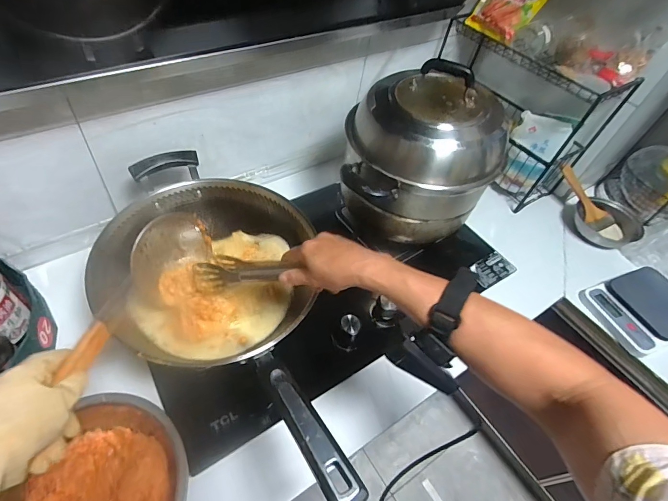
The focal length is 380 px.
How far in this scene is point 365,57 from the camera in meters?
0.831

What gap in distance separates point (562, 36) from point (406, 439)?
1.204 meters

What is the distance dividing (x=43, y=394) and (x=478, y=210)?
1.008 m

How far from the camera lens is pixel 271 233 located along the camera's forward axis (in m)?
0.683

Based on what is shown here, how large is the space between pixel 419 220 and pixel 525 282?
0.425 metres

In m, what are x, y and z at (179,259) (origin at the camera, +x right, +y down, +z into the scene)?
(-0.252, 0.013, 0.592)

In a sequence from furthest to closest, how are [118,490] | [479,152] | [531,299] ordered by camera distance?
[531,299] → [479,152] → [118,490]

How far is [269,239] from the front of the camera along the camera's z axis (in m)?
0.687

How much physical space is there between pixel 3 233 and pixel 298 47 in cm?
64.9

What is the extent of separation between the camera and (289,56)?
2.420 feet

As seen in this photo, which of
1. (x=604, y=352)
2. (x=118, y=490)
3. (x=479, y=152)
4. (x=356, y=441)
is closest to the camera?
(x=118, y=490)

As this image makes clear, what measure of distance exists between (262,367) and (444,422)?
108.3 centimetres

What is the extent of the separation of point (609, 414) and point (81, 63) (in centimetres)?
83.4

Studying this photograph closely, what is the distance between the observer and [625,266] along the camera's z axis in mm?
871

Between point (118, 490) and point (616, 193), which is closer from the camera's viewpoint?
point (118, 490)

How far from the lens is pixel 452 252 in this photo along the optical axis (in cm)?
117.9

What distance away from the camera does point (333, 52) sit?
0.784 m

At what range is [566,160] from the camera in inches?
36.17

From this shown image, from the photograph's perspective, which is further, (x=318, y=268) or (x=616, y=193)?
(x=616, y=193)

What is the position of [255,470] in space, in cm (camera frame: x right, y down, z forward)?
(-11.7, 32.0, 55.2)

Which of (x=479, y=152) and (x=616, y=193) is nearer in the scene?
(x=479, y=152)

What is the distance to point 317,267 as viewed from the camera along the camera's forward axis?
1.386ft

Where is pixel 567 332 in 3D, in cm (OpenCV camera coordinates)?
(51.1, 18.0, 88.8)
